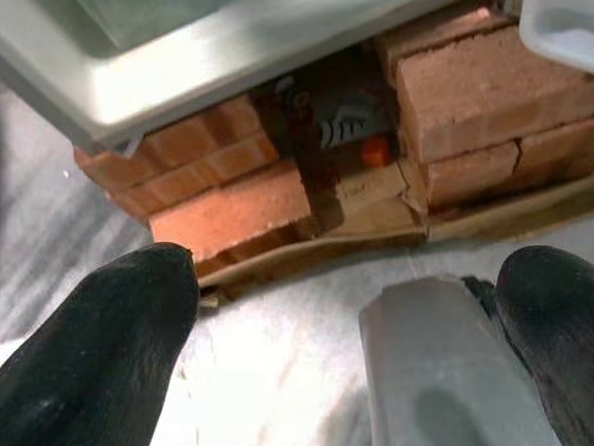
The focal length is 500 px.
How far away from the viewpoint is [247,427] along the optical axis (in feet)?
1.823

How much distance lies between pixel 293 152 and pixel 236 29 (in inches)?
8.77

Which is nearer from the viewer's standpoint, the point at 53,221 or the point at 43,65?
the point at 43,65

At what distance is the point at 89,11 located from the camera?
1.534 ft

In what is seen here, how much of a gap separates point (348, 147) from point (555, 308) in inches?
23.50

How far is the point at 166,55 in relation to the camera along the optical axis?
0.496m

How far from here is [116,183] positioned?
1.865ft

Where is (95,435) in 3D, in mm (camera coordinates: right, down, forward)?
(-25, 27, 63)

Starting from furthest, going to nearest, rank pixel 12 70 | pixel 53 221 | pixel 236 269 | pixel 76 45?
pixel 53 221
pixel 236 269
pixel 76 45
pixel 12 70

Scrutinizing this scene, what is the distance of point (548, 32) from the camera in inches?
13.47

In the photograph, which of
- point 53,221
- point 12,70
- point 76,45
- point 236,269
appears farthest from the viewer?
point 53,221

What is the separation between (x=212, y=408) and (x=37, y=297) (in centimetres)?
32.1

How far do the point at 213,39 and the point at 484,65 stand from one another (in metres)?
0.255

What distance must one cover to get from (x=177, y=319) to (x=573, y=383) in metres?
0.068

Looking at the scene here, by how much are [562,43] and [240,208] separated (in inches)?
14.85

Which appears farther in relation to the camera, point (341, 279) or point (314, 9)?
point (341, 279)

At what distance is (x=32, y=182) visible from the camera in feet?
2.690

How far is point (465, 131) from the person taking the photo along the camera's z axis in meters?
0.453

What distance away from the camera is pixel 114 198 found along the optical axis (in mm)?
590

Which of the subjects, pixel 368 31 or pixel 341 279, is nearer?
pixel 368 31

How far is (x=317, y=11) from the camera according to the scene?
1.531 ft

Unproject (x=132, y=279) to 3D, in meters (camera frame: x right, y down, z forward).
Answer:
(-0.026, 0.009, 0.080)

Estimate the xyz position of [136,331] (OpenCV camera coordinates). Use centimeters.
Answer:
(-2.3, 1.6, 7.3)
